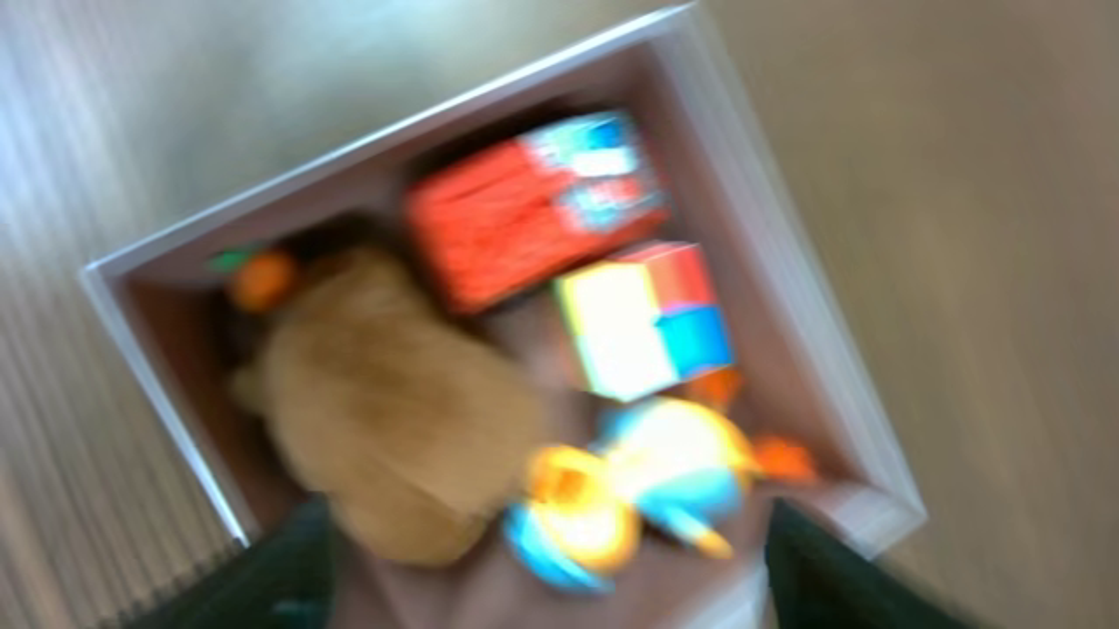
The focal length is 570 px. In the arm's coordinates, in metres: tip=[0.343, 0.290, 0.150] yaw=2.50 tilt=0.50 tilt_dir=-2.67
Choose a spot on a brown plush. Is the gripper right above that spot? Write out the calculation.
Brown plush: at (406, 411)
Where the gripper would land: (487, 422)
Error right in the picture ≈ -0.026 m
Error up in the picture ≈ 0.004 m
Picture right, in the arm's axes = (cos(yaw), sin(yaw)) = (cos(2.50), sin(2.50)) = (-0.801, 0.598)
Picture up, in the arm's axes = (-sin(yaw), cos(yaw)) = (-0.598, -0.801)
Move = error right × picture right + error up × picture up = -0.026 × (-0.801, 0.598) + 0.004 × (-0.598, -0.801) = (0.018, -0.019) m
New position = tip + move = (0.343, 0.290) + (0.018, -0.019) = (0.361, 0.271) m
Length of the move = √(0.018² + (-0.019)²) = 0.026 m
Lined up (within 0.02 m)? 0.026 ≥ 0.02, so no
